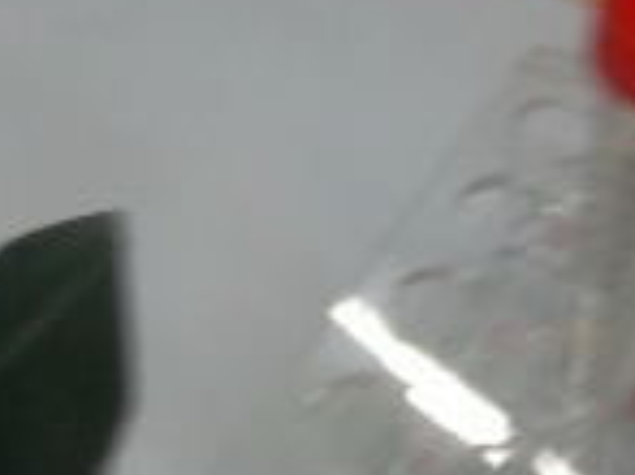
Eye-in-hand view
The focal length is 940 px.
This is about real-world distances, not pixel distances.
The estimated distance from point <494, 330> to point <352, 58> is 4 in.
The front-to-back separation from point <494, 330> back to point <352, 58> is 3 in.
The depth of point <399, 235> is 10 in.
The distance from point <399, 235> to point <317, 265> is 1 in.
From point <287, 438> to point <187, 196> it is 3 in.
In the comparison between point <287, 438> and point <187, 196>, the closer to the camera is point <287, 438>.
